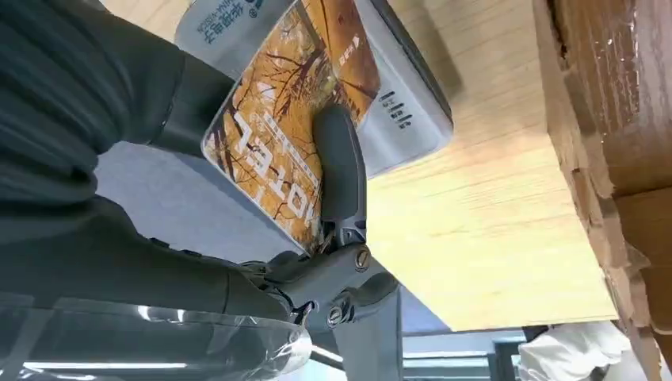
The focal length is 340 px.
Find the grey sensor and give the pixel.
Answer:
(397,88)

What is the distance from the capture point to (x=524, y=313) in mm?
372

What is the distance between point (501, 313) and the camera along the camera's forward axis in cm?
38.0

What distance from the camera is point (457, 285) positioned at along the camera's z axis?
1.106 feet

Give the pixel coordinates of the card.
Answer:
(294, 119)

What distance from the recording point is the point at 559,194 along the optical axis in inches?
8.65
